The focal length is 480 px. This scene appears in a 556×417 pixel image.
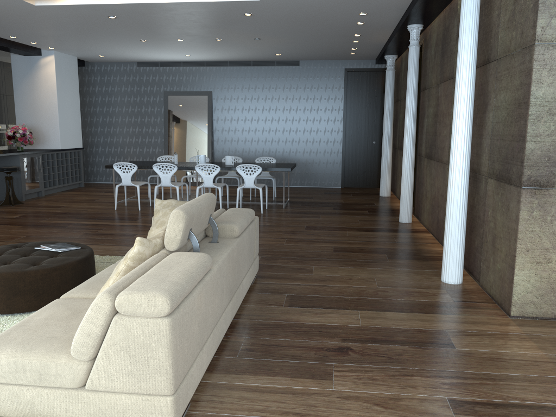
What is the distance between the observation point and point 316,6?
6331mm

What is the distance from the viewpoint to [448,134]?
5.75 metres

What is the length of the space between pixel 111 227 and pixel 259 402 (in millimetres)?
4969

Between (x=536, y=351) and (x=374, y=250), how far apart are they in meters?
2.67

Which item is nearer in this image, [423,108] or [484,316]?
[484,316]

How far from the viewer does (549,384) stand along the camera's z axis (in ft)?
8.90

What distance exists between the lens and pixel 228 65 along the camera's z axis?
11.5 m

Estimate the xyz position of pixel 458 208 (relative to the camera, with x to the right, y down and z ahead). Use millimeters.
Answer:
(1633, 2, 4356)

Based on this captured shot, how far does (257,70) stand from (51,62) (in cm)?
450

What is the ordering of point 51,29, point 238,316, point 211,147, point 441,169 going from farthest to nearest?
1. point 211,147
2. point 51,29
3. point 441,169
4. point 238,316

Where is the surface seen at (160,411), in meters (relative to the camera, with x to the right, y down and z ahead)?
(-0.53, 0.92, 2.19)

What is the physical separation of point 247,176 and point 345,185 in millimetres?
4337

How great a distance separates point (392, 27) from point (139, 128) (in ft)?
22.7

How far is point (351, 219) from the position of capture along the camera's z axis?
7.66m

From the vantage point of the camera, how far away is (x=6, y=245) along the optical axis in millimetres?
4334

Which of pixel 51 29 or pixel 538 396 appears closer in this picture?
pixel 538 396

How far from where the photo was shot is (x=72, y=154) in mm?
11050

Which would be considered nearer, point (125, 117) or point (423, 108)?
point (423, 108)

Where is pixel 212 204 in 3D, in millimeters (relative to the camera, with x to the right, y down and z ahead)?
(-469, -29, 3452)

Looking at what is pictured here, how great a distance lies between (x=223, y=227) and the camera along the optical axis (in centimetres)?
364

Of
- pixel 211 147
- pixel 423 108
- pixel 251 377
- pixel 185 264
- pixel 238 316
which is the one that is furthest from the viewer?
pixel 211 147

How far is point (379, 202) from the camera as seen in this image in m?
9.37

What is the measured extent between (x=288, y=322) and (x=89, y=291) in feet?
4.61
